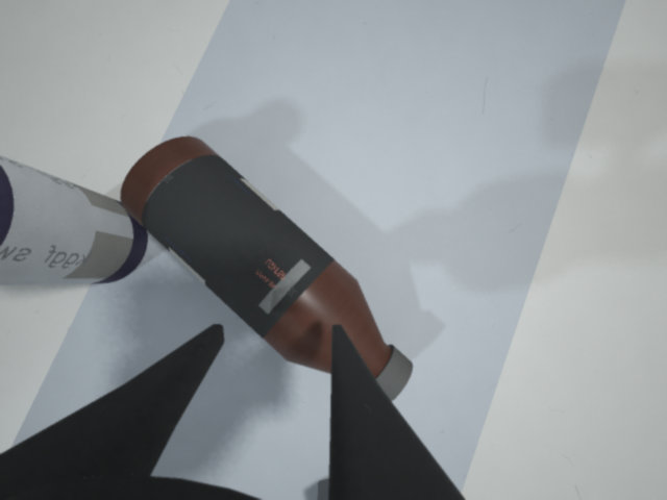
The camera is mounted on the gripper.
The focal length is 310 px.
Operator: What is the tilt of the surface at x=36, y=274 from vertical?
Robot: 0°
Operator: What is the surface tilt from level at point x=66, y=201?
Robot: 90°
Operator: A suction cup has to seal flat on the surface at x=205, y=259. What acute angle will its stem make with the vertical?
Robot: 30°
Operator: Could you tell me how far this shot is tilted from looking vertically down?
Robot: 6°
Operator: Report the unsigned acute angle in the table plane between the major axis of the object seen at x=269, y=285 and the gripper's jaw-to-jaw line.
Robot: 42°
